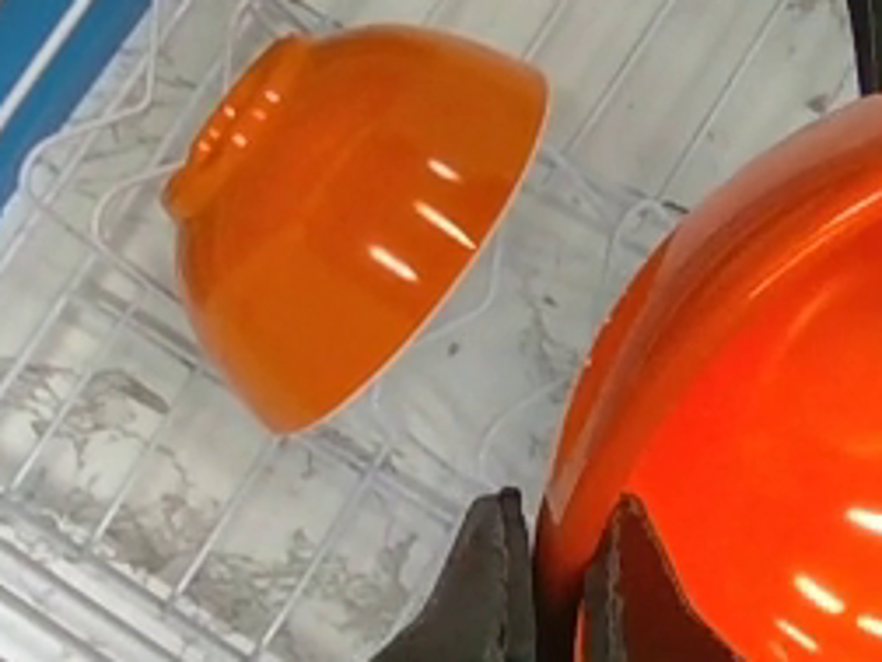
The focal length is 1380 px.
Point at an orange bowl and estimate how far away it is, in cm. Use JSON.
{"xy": [348, 173], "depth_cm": 32.2}
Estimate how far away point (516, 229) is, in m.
0.433
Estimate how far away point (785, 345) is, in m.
0.173
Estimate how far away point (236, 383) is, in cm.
34.0
